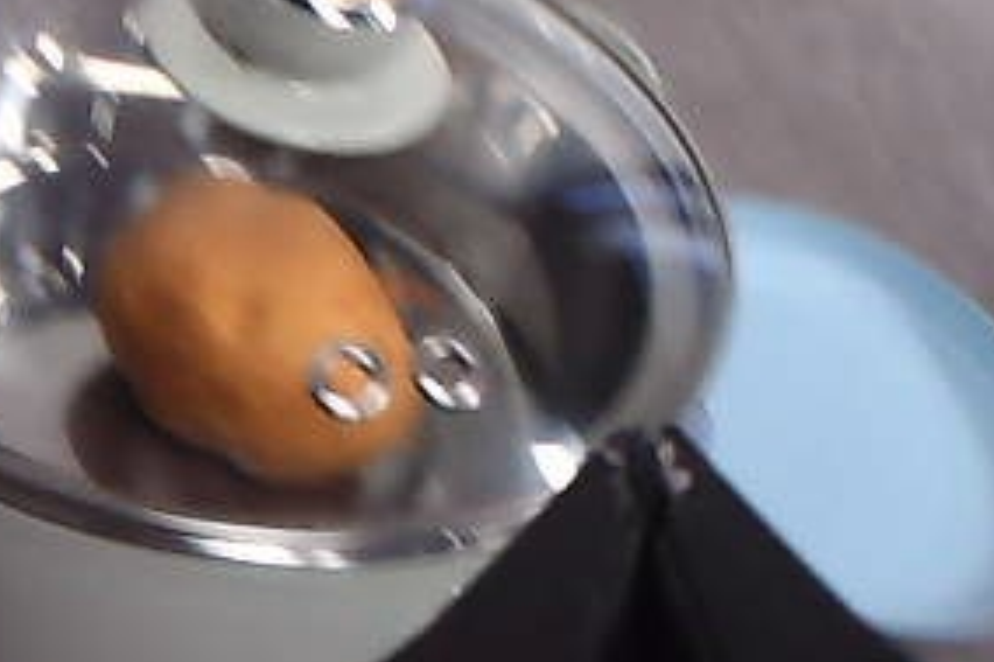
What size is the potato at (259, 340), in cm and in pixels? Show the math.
Actual size ~ 8.8 cm
Endpoints: (165, 190), (343, 475)
Apparent size = sqrt((343 - 165)**2 + (475 - 190)**2) = 336 px
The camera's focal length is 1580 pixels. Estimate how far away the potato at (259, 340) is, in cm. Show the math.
Depth = focal length * actual size / apparent size = 1580 * 8.8 / 336 = 41.4 cm
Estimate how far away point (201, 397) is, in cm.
39.3
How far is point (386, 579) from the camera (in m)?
0.31
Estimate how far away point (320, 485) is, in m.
0.41
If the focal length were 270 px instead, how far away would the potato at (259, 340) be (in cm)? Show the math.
Depth = focal length * actual size / apparent size = 270 * 8.8 / 336 = 7.1 cm
